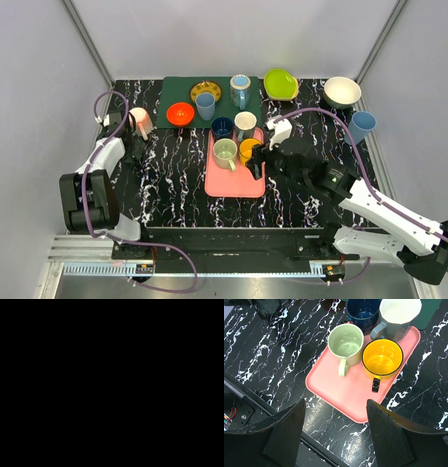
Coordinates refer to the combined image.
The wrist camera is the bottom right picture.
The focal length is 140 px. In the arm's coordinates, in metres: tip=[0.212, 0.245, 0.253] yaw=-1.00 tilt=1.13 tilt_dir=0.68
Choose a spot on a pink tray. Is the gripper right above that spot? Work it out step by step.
Pink tray: at (342, 397)
Spot straight below the gripper: (356, 411)
Offset right in the image ≈ -0.036 m
Offset up in the image ≈ 0.041 m
Image right, in the arm's axes = (cos(yaw), sin(yaw)) = (cos(-1.00), sin(-1.00)) = (0.540, -0.841)
Image up, in the arm's axes = (-sin(yaw), cos(yaw)) = (0.841, 0.540)
Move = offset right · image right + offset up · image up = -0.036 · (0.540, -0.841) + 0.041 · (0.841, 0.540) = (0.015, 0.052) m
Goal = tip + move = (0.212, 0.245) + (0.015, 0.052) = (0.227, 0.297) m
Distance to move = √(0.015² + 0.052²) = 0.054 m
Lined up (within 0.02 m)? 0.054 ≥ 0.02, so no
